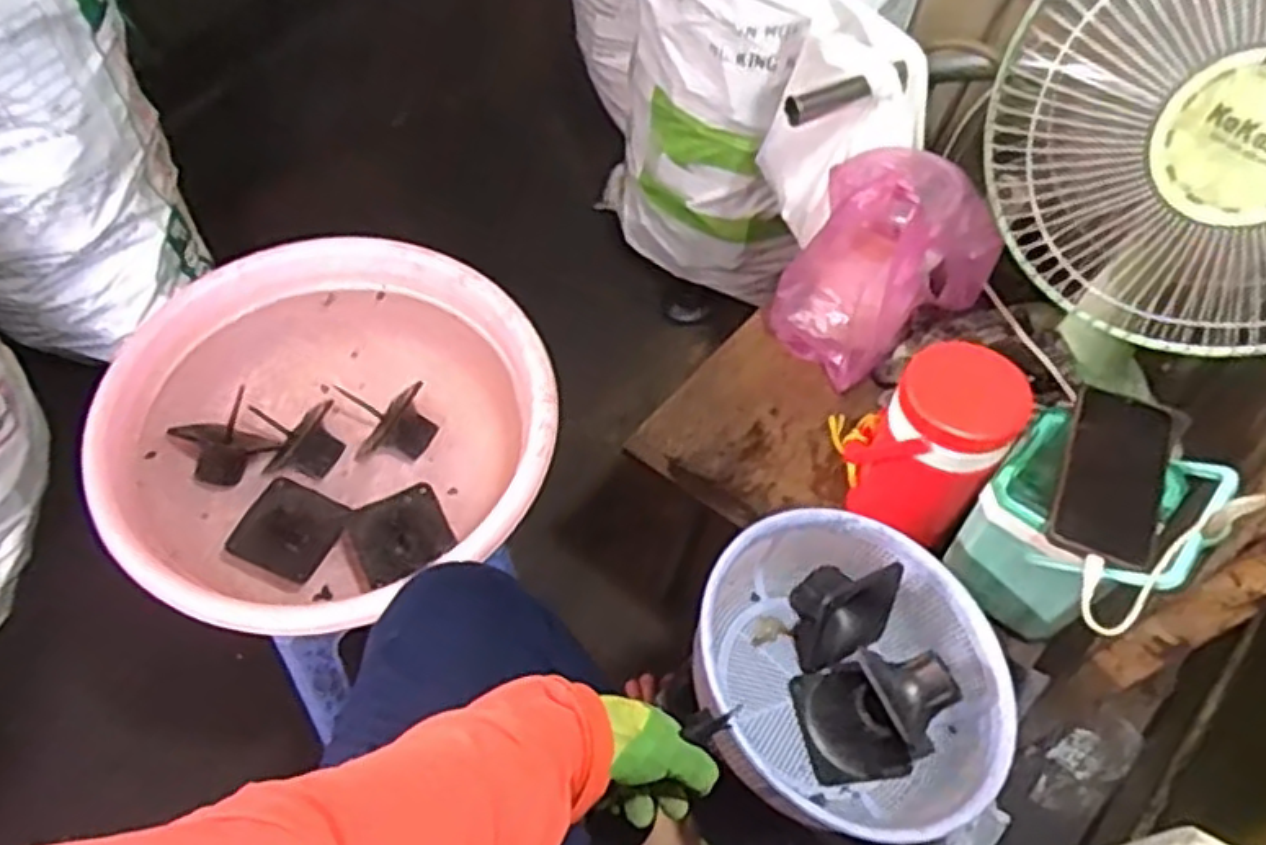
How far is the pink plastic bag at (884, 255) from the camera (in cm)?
94.4
